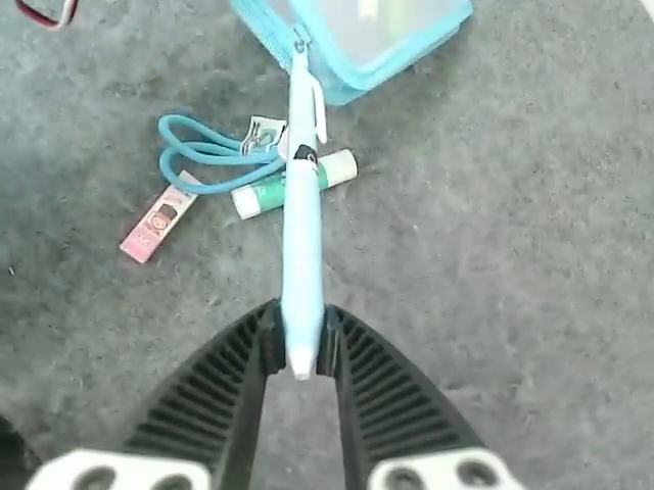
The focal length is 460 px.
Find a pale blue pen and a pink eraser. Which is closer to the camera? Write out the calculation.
Pale blue pen: pixel (302, 300), depth: about 13.2 cm
Pink eraser: pixel (161, 216), depth: about 27.1 cm
Depths: 13.2 < 27.1
Answer: pale blue pen
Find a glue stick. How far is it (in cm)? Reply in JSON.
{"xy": [262, 196], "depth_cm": 28.6}
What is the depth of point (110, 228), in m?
0.278
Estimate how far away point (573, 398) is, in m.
0.340
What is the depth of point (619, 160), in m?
0.379
